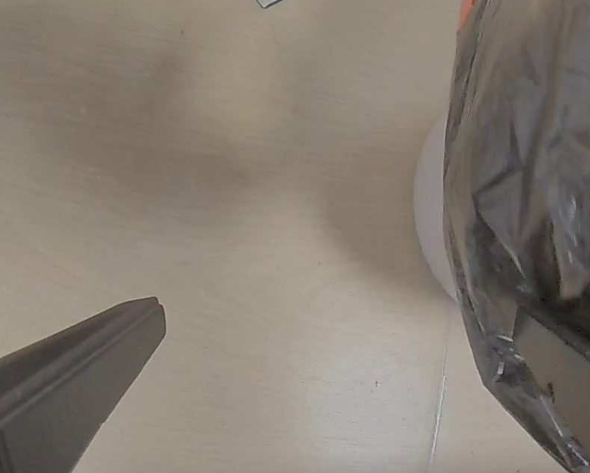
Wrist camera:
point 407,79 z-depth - 0.268 m
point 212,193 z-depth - 0.256 m
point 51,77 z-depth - 0.253 m
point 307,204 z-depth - 0.259 m
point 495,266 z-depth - 0.095 m
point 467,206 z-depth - 0.097 m
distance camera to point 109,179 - 0.252 m
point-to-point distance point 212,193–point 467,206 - 0.189 m
